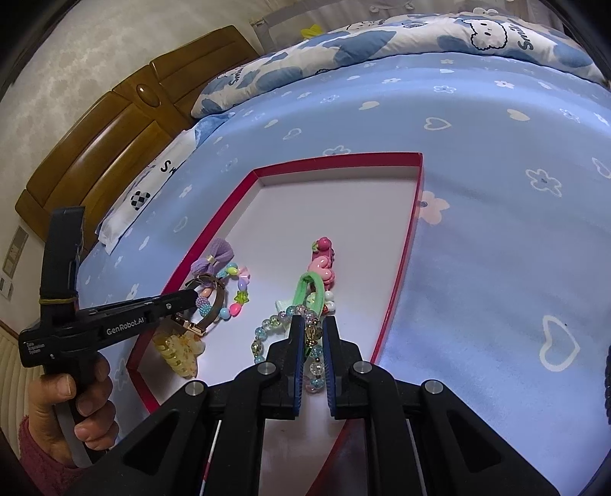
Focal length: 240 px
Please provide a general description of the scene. A shallow white box with a red rim rests on a bed covered in light blue bedding with heart and flower patterns. Inside the box are colourful hair accessories and beaded items, with black gripper equipment positioned over them. A brown headboard and patterned bedding are visible in the background.
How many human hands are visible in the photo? One human hand is visible.
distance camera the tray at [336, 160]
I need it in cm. Approx. 22.5 centimetres
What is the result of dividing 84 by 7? The result is 12.
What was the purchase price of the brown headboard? The photo cannot show its price.
